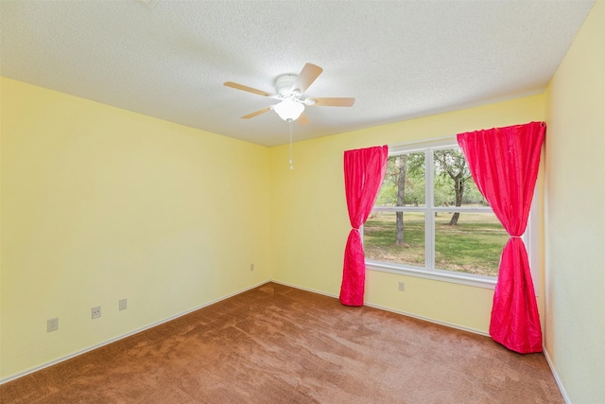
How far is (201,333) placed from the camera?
268cm

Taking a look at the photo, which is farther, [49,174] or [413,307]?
[413,307]

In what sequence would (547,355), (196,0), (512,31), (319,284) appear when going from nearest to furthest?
(196,0) → (512,31) → (547,355) → (319,284)

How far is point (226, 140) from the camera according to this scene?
12.2 feet

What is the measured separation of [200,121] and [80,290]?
2173mm

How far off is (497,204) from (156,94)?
3.50 m

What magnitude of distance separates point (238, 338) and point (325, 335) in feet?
3.03

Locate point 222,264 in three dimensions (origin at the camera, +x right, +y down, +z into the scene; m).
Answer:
(-1.20, 0.94, 3.65)

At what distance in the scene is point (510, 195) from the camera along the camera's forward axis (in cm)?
239

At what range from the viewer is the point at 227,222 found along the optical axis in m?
3.74

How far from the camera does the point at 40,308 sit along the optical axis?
6.91ft

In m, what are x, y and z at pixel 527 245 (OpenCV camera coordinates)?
(2.26, 0.44, 2.43)

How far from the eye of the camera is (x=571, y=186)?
1675 mm

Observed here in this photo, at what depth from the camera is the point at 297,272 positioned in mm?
4098

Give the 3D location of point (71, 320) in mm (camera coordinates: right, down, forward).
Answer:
(-2164, 1106, 2270)

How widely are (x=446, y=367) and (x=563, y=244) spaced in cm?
134

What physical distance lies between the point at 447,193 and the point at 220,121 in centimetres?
294

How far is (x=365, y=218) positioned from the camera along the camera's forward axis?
3355 mm

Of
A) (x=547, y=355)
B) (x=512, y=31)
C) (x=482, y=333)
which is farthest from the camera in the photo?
(x=482, y=333)

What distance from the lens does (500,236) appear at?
271cm

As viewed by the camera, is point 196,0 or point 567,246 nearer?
point 196,0

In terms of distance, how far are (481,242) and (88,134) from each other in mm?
4364

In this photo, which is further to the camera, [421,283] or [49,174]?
[421,283]
